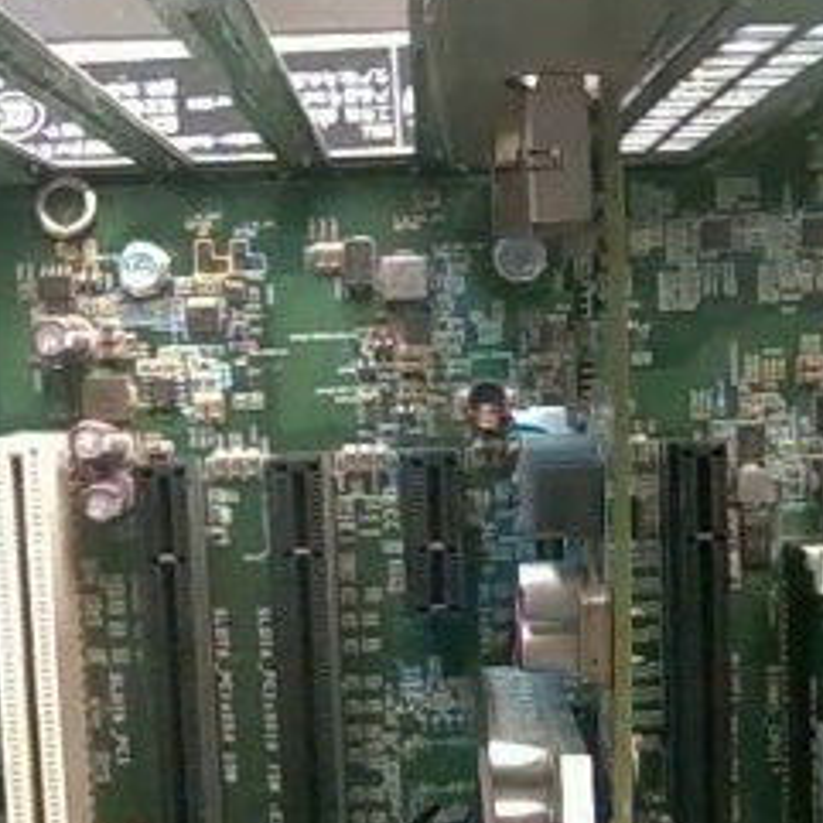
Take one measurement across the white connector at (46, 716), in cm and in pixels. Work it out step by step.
Real span ≈ 1.2 cm
Opposite edges: (2, 720), (84, 714)
Span in the image = √((84 - 2)² + (720 - 714)²) = 82 px
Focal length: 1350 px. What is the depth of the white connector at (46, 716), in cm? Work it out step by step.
Distance = focal length · real span / span in the image = 1350 · 1.2 / 82 = 19.8 cm
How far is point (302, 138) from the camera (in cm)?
18.2
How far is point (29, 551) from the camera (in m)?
0.200
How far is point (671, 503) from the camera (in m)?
0.210
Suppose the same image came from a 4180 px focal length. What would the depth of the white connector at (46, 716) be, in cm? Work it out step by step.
Distance = focal length · real span / span in the image = 4180 · 1.2 / 82 = 61.2 cm
